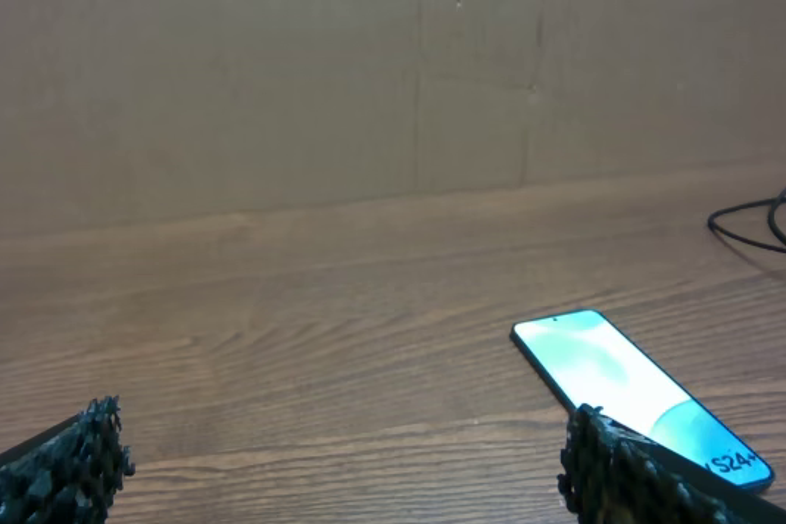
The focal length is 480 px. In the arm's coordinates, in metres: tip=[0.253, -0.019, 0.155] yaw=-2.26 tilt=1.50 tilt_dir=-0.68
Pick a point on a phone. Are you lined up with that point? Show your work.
Phone: at (593, 367)
Where the gripper would land if it went straight down: below the picture
Gap right in the picture: about 0.162 m
Gap up in the picture: about 0.183 m
Picture right, in the arm's axes = (cos(yaw), sin(yaw)) = (cos(-2.26), sin(-2.26)) = (-0.636, -0.772)
Picture up, in the arm's axes = (-sin(yaw), cos(yaw)) = (0.772, -0.636)
Move = gap right * picture right + gap up * picture up = 0.162 * (-0.636, -0.772) + 0.183 * (0.772, -0.636) = (0.038, -0.241) m
Goal = tip + move = (0.253, -0.019) + (0.038, -0.241) = (0.291, -0.260) m
Length of the move = sqrt(0.038^2 + (-0.241)^2) = 0.244 m
Lined up (within 0.02 m)? 0.244 >= 0.02, so no
